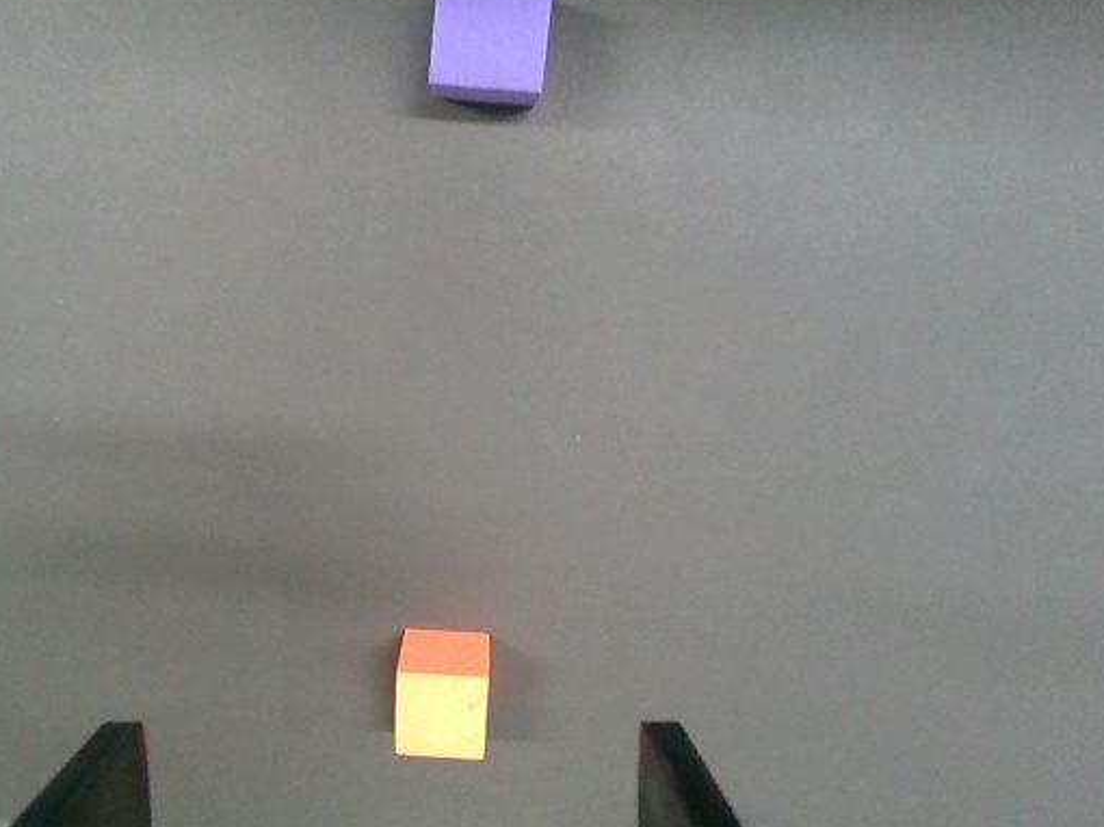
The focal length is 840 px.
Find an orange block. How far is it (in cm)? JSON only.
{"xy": [442, 663], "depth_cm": 56.2}
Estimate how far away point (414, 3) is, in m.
0.49
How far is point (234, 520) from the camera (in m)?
0.59
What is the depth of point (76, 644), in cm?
61.9
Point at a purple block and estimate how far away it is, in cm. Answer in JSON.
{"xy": [492, 29], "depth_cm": 43.9}
